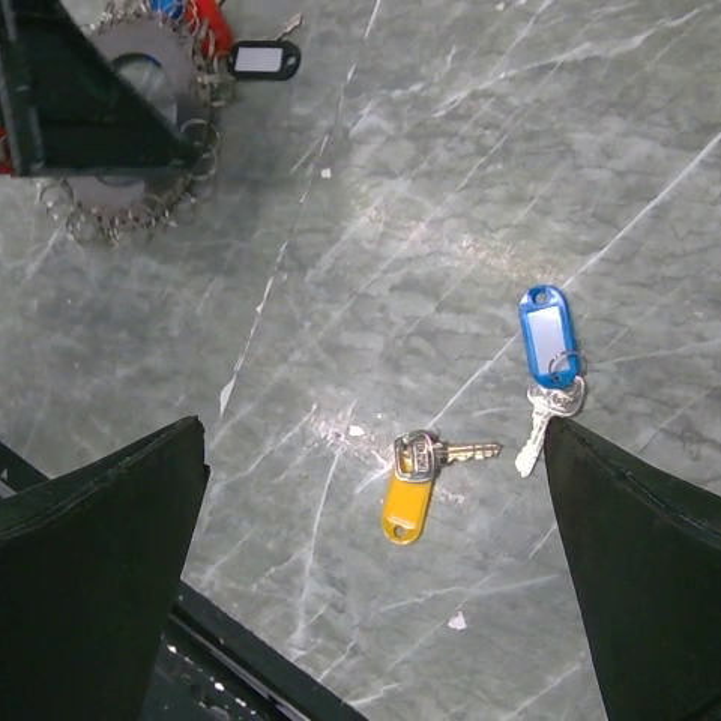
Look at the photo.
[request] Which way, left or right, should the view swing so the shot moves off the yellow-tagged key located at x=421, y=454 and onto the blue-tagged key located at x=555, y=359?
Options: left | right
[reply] right
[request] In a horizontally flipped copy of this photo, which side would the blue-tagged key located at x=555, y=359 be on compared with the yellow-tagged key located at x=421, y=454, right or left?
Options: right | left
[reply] left
